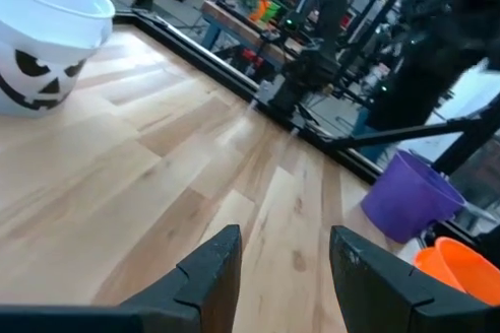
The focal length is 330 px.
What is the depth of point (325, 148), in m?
0.74
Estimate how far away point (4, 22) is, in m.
0.24
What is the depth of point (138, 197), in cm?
31.5
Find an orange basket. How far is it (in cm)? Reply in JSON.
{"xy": [495, 289], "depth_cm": 35.4}
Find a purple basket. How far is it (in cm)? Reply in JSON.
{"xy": [412, 199], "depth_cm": 53.4}
